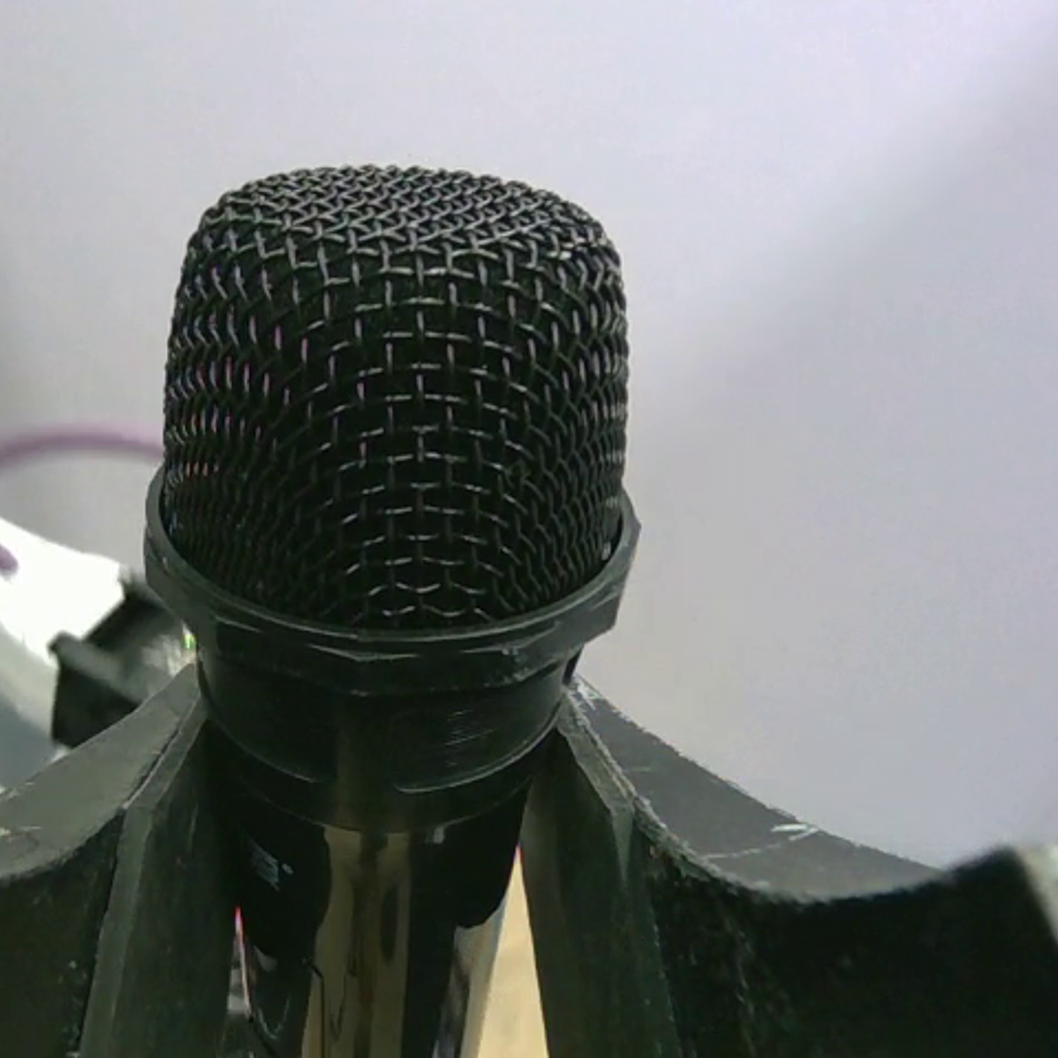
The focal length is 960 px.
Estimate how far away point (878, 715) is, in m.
0.782
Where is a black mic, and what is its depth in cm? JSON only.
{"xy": [391, 516], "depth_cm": 7.8}
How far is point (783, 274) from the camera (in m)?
0.589
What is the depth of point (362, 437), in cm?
7.6
